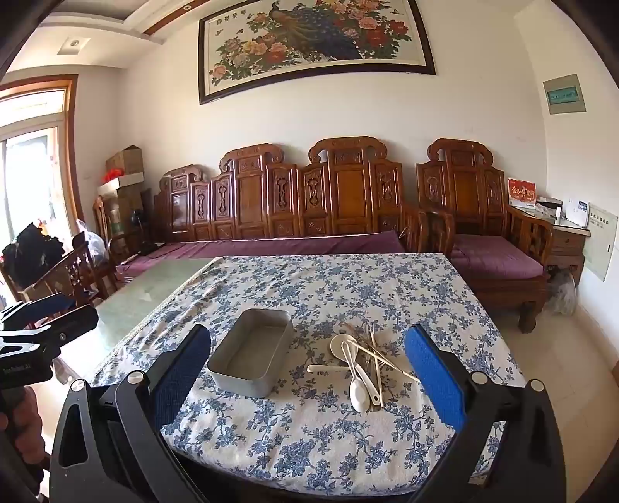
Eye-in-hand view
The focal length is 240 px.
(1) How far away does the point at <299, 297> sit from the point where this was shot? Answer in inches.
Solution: 27.0 in
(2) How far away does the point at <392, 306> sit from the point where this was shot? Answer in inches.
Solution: 23.3 in
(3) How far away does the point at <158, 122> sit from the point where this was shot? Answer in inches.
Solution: 64.6 in
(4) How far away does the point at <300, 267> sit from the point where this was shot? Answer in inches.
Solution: 34.4 in
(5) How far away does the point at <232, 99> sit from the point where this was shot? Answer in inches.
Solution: 58.0 in
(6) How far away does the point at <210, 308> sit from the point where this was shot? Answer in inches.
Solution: 26.1 in
